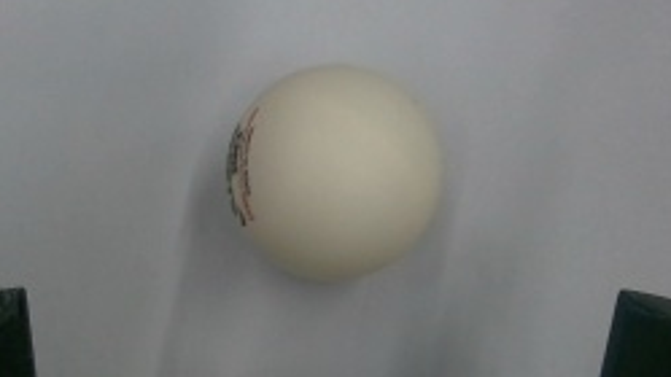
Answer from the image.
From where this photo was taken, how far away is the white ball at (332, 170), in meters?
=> Roughly 0.096 m from the viewpoint.
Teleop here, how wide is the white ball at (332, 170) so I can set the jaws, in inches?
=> My estimate is 1.4 in.
